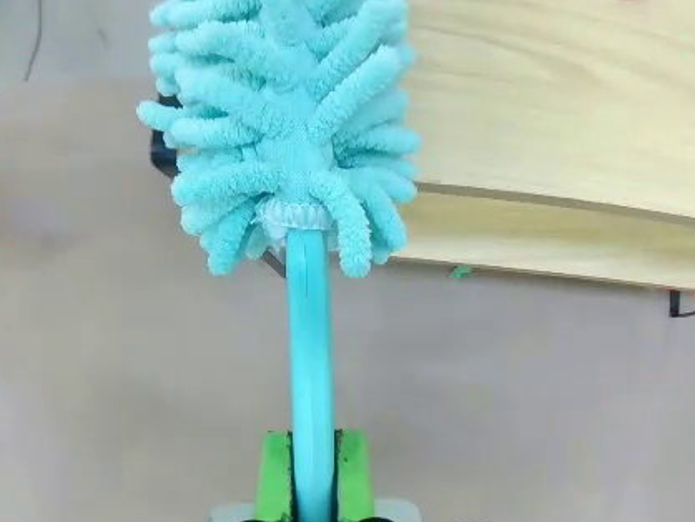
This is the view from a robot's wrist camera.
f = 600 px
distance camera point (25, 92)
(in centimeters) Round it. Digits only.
62

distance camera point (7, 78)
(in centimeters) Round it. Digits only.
163

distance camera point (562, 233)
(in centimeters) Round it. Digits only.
41

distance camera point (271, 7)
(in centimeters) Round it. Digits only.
12

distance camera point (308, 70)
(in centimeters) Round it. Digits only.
12

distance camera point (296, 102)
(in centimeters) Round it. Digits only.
12

